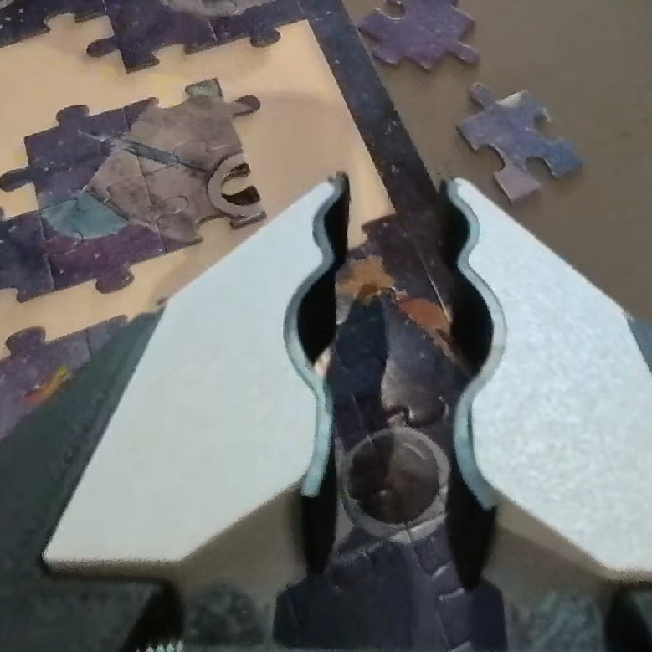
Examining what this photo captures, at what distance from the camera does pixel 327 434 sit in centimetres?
8.0

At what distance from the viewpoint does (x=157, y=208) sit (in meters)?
0.207

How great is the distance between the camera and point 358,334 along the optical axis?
0.189 metres

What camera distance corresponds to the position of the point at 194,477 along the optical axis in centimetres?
7.6

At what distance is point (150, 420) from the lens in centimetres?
8.3

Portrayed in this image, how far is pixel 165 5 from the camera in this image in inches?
9.03

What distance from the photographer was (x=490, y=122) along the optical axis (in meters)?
0.204

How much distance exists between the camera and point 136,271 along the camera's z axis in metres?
0.201
